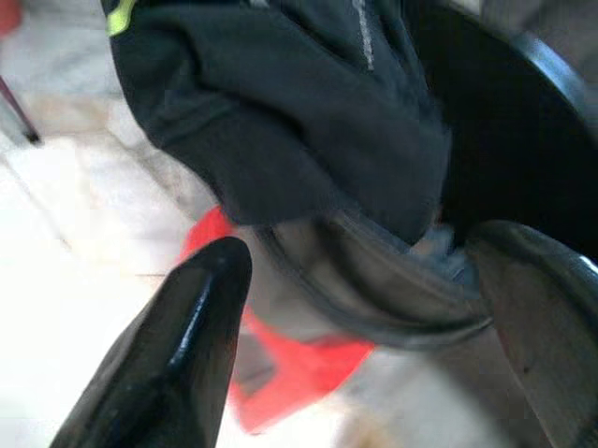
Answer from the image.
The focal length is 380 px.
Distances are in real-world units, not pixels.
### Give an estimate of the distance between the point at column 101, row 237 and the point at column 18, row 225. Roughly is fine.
Around 16 cm.

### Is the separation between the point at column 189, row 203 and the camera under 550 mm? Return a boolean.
False

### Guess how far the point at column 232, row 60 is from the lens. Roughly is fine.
The point at column 232, row 60 sits about 14 cm away.

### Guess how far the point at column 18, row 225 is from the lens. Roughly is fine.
80 cm or so.

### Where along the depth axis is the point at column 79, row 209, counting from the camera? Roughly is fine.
About 85 cm.

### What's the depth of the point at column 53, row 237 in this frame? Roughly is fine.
The camera is 81 cm from the point at column 53, row 237.

